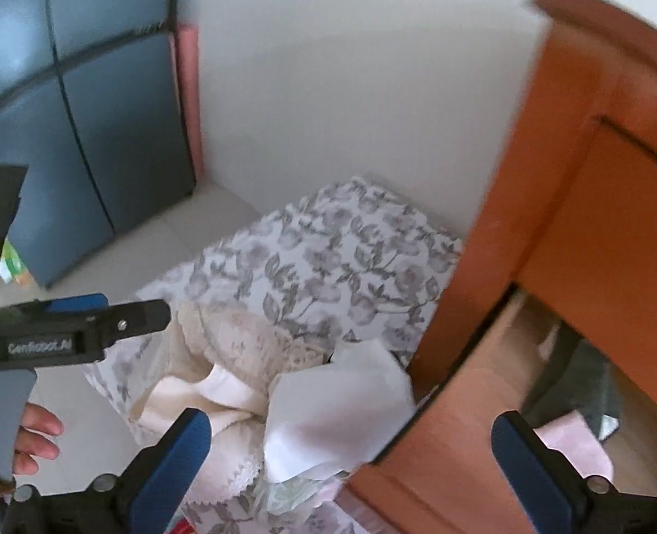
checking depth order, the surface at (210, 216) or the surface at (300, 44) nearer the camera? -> That would be the surface at (300, 44).
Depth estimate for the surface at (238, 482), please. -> It's about 0.293 meters away.
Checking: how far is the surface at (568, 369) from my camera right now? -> Approximately 0.246 meters.
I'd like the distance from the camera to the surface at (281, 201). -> 1.206 meters, roughly.
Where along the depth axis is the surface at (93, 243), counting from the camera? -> Looks like 1.136 meters.
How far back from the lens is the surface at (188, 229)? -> I'd estimate 1.298 meters.
